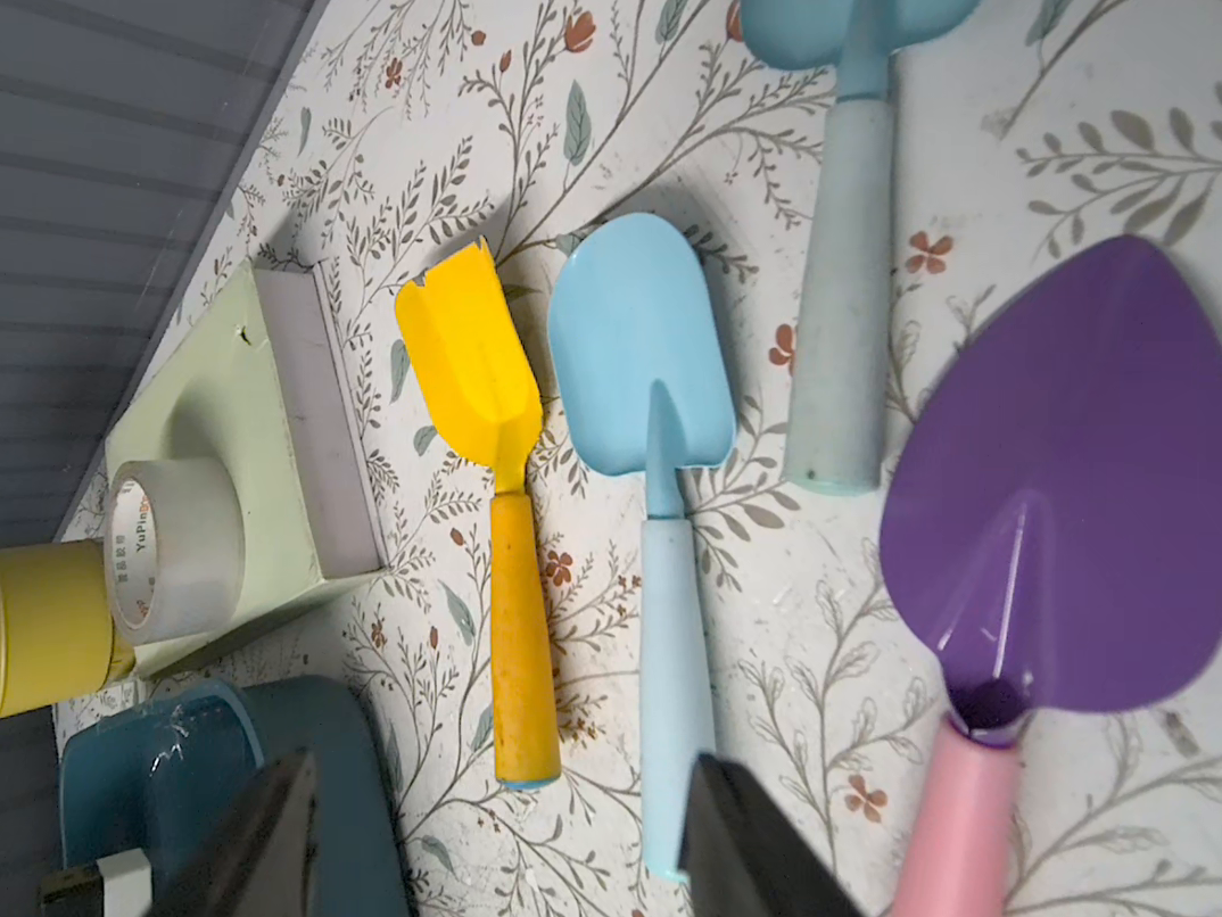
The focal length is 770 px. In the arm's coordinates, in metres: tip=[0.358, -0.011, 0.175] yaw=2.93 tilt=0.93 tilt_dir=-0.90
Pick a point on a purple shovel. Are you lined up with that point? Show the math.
Purple shovel: pixel (1068, 514)
Going straight down, the gripper lands at: (913, 615)
Gap right in the image ≈ 0.033 m
Gap up in the image ≈ 0.026 m
Image right, in the arm's axes = (cos(yaw), sin(yaw)) = (cos(2.93), sin(2.93)) = (-0.978, 0.210)
Image up, in the arm's axes = (-sin(yaw), cos(yaw)) = (-0.210, -0.978)
Move = gap right × image right + gap up × image up = 0.033 × (-0.978, 0.210) + 0.026 × (-0.210, -0.978) = (-0.038, -0.018) m
Target = tip + move = (0.358, -0.011) + (-0.038, -0.018) = (0.320, -0.029) m
Distance to move = √((-0.038)² + (-0.018)²) = 0.042 m
Lined up (within 0.02 m)? 0.042 ≥ 0.02, so no
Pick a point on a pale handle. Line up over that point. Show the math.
Pale handle: pixel (947, 913)
Going straight down, the gripper lands at: (913, 615)
Gap right in the image ≈ 0.006 m
Gap up in the image ≈ -0.065 m
Image right, in the arm's axes = (cos(yaw), sin(yaw)) = (cos(2.93), sin(2.93)) = (-0.978, 0.210)
Image up, in the arm's axes = (-sin(yaw), cos(yaw)) = (-0.210, -0.978)
Move = gap right × image right + gap up × image up = 0.006 × (-0.978, 0.210) + (-0.065) × (-0.210, -0.978) = (0.008, 0.065) m
Target = tip + move = (0.358, -0.011) + (0.008, 0.065) = (0.366, 0.054) m
Distance to move = √(0.008² + 0.065²) = 0.065 m
Already lined up (within 0.02 m)? 0.065 ≥ 0.02, so no
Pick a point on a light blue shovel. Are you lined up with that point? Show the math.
Light blue shovel: pixel (636, 354)
Going straight down, the gripper lands at: (913, 615)
Gap right in the image ≈ -0.096 m
Gap up in the image ≈ 0.068 m
Image right, in the arm's axes = (cos(yaw), sin(yaw)) = (cos(2.93), sin(2.93)) = (-0.978, 0.210)
Image up, in the arm's axes = (-sin(yaw), cos(yaw)) = (-0.210, -0.978)
Move = gap right × image right + gap up × image up = -0.096 × (-0.978, 0.210) + 0.068 × (-0.210, -0.978) = (0.080, -0.087) m
Target = tip + move = (0.358, -0.011) + (0.080, -0.087) = (0.438, -0.098) m
Distance to move = √(0.080² + (-0.087)²) = 0.118 m
Lined up (within 0.02 m)? 0.118 ≥ 0.02, so no
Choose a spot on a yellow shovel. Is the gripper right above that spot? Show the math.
Yellow shovel: pixel (454, 315)
Going straight down, the gripper lands at: (913, 615)
Gap right in the image ≈ -0.189 m
Gap up in the image ≈ 0.088 m
Image right, in the arm's axes = (cos(yaw), sin(yaw)) = (cos(2.93), sin(2.93)) = (-0.978, 0.210)
Image up, in the arm's axes = (-sin(yaw), cos(yaw)) = (-0.210, -0.978)
Move = gap right × image right + gap up × image up = -0.189 × (-0.978, 0.210) + 0.088 × (-0.210, -0.978) = (0.166, -0.126) m
Target = tip + move = (0.358, -0.011) + (0.166, -0.126) = (0.524, -0.137) m
Distance to move = √(0.166² + (-0.126)²) = 0.208 m
Lined up (within 0.02 m)? 0.208 ≥ 0.02, so no
